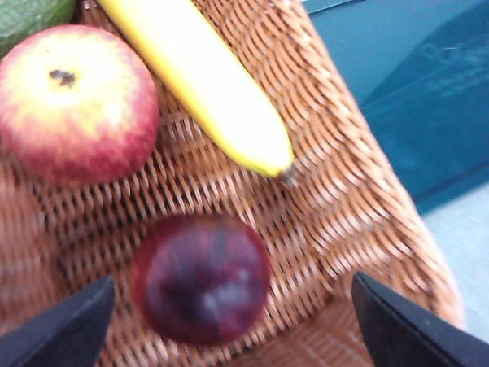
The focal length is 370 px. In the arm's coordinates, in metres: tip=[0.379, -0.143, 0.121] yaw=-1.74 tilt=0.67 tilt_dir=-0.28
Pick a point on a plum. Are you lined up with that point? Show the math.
Plum: at (200, 277)
Where the gripper would land if it went straight down: (232, 288)
Gap right in the picture ≈ -0.012 m
Gap up in the picture ≈ 0.004 m
Picture right, in the arm's axes = (cos(yaw), sin(yaw)) = (cos(-1.74), sin(-1.74)) = (-0.168, -0.986)
Picture up, in the arm's axes = (-sin(yaw), cos(yaw)) = (0.986, -0.168)
Move = gap right × picture right + gap up × picture up = -0.012 × (-0.168, -0.986) + 0.004 × (0.986, -0.168) = (0.006, 0.011) m
Target = tip + move = (0.379, -0.143) + (0.006, 0.011) = (0.385, -0.132) m
Length of the move = √(0.006² + 0.011²) = 0.013 m
Lined up (within 0.02 m)? 0.013 < 0.02, so yes
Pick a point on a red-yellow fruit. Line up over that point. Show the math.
Red-yellow fruit: at (75, 101)
Where the gripper would land if it went straight down: (232, 288)
Gap right in the picture ≈ -0.063 m
Gap up in the picture ≈ 0.071 m
Picture right, in the arm's axes = (cos(yaw), sin(yaw)) = (cos(-1.74), sin(-1.74)) = (-0.168, -0.986)
Picture up, in the arm's axes = (-sin(yaw), cos(yaw)) = (0.986, -0.168)
Move = gap right × picture right + gap up × picture up = -0.063 × (-0.168, -0.986) + 0.071 × (0.986, -0.168) = (0.081, 0.050) m
Target = tip + move = (0.379, -0.143) + (0.081, 0.050) = (0.460, -0.093) m
Length of the move = √(0.081² + 0.050²) = 0.095 m
Already lined up (within 0.02 m)? 0.095 ≥ 0.02, so no
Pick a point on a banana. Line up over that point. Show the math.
Banana: at (205, 81)
Where the gripper would land if it went straight down: (232, 288)
Gap right in the picture ≈ -0.012 m
Gap up in the picture ≈ 0.102 m
Picture right, in the arm's axes = (cos(yaw), sin(yaw)) = (cos(-1.74), sin(-1.74)) = (-0.168, -0.986)
Picture up, in the arm's axes = (-sin(yaw), cos(yaw)) = (0.986, -0.168)
Move = gap right × picture right + gap up × picture up = -0.012 × (-0.168, -0.986) + 0.102 × (0.986, -0.168) = (0.103, -0.005) m
Target = tip + move = (0.379, -0.143) + (0.103, -0.005) = (0.482, -0.148) m
Length of the move = √(0.103² + (-0.005)²) = 0.103 m
Already lined up (within 0.02 m)? 0.103 ≥ 0.02, so no
